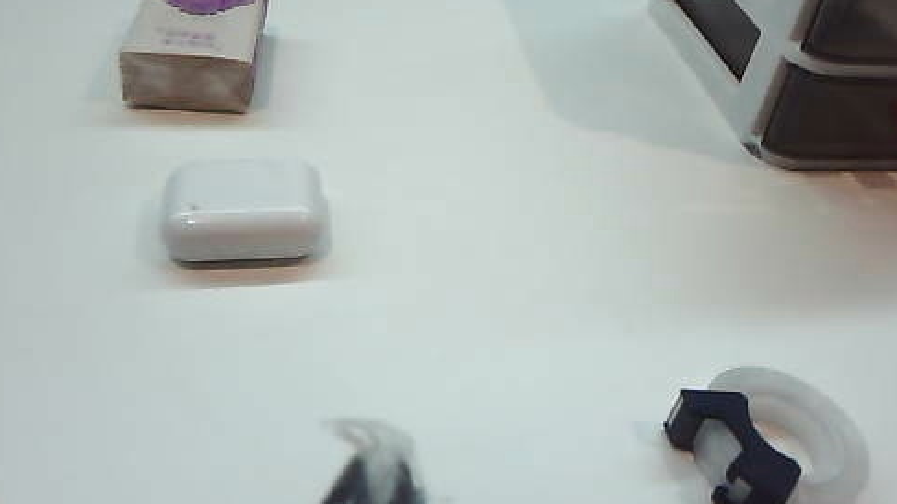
Centering the tool tip on the drawer at (827, 118) calls for a sideways translation of 16.8 centimeters right.
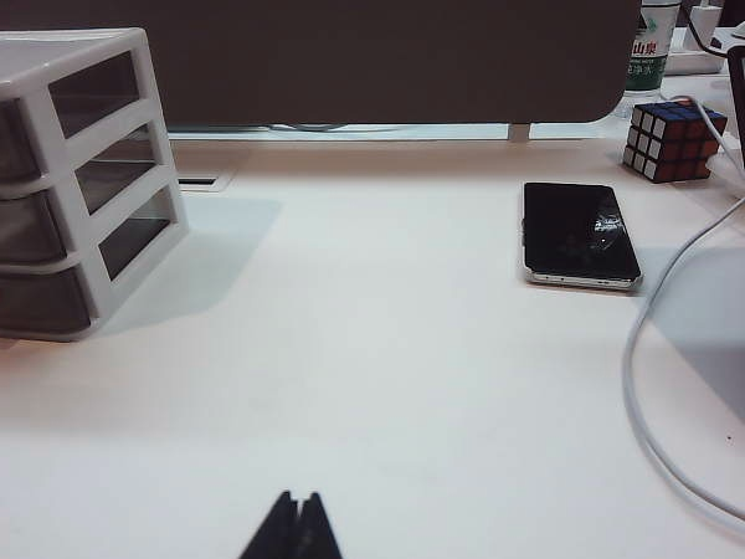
Centering the tool tip on the phone calls for a sideways translation of 16.8 centimeters right.
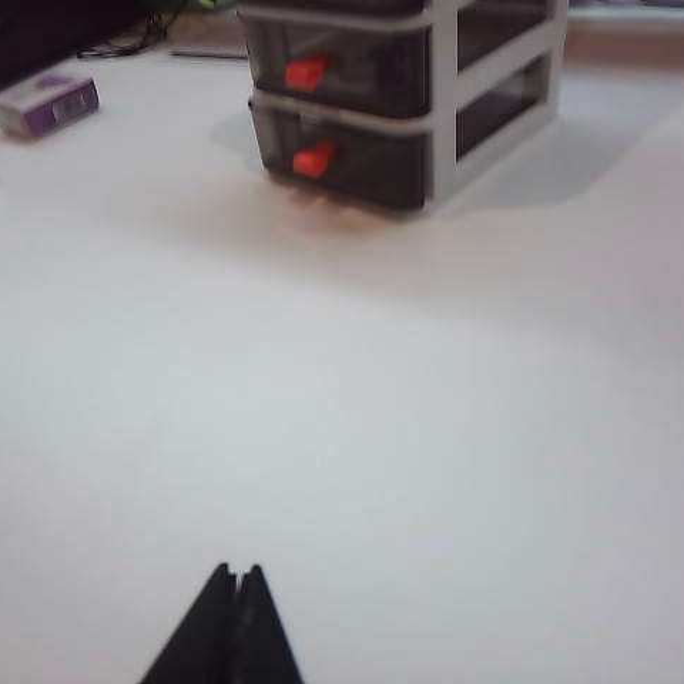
Centering the tool tip on the drawer at (374, 167) calls for a sideways translation of 4.3 centimeters right.
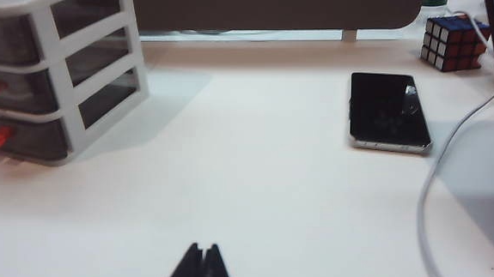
Centering the tool tip on the drawer at (41, 141) calls for a sideways translation of 18.9 centimeters left.
